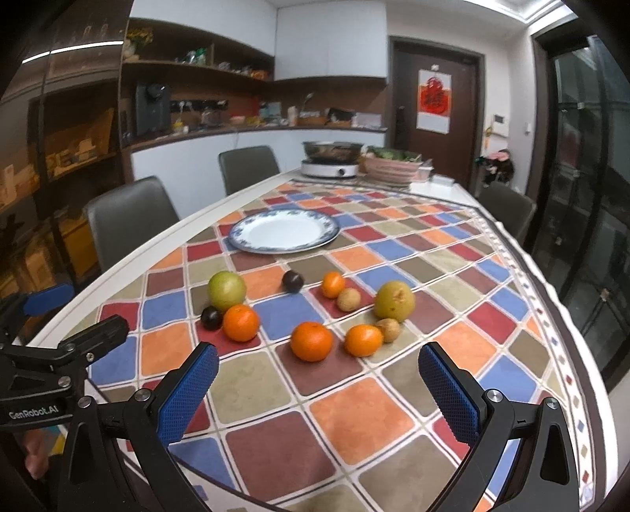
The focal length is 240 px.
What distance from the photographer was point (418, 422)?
164 millimetres

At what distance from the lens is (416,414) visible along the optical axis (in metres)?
0.170

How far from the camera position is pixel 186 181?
3.440 ft

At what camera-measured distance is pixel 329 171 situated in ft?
2.884

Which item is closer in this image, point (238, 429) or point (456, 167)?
point (238, 429)

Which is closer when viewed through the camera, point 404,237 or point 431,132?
point 404,237

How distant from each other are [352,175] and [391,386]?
2.876 feet

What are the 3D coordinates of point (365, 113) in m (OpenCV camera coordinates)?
(0.431, -1.451, 1.866)

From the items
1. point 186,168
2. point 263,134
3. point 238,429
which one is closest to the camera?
point 238,429

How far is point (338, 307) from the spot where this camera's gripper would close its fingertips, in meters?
0.157

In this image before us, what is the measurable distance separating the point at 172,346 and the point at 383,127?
2.310 m

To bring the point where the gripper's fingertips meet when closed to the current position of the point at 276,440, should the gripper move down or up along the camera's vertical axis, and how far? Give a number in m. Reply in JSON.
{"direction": "down", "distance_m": 0.095}

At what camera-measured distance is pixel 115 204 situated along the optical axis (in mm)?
626

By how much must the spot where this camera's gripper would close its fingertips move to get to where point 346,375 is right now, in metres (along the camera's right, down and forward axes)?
(0.025, 0.060, 0.081)

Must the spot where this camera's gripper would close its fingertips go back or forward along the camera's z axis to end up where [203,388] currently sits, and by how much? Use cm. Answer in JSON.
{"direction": "back", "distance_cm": 4.2}

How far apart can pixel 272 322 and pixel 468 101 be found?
269.2cm

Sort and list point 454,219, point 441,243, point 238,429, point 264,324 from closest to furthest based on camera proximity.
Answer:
1. point 238,429
2. point 264,324
3. point 441,243
4. point 454,219

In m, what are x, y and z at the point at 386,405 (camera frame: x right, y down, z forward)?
(0.059, 0.115, 0.182)

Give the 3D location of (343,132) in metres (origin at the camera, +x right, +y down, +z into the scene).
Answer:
(0.208, -1.184, 1.818)

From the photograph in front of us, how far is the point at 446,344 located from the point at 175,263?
431mm

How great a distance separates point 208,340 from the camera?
0.783 feet

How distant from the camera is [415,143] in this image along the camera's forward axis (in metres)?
2.057

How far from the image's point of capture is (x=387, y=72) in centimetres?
143.0

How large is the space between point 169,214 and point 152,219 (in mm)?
79

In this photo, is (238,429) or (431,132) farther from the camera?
(431,132)

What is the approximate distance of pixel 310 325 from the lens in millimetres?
221

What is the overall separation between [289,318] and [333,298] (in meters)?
0.064
